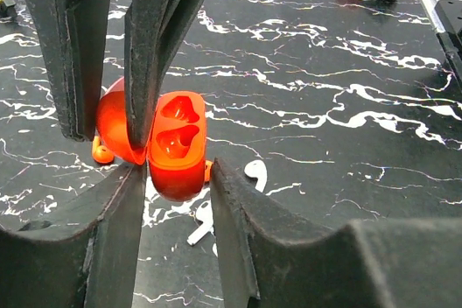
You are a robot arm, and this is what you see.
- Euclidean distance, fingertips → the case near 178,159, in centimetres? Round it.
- about 3 centimetres
